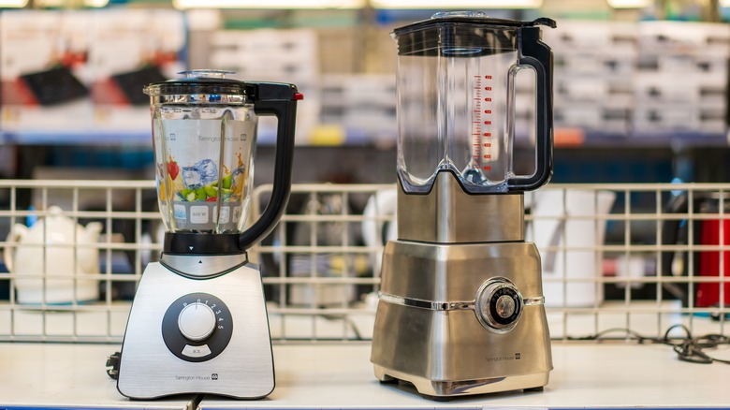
the red measurement scale at (482,123) z-depth = 1.50 m
distance the speed dial at (197,327) to the blender lid at (472,21) = 0.46 m
the large stainless steel blender at (464,212) z distance from camera = 1.44 m
depth of the speed dial at (197,327) = 1.41 m
estimated depth of the blender lid at (472,21) = 1.45 m
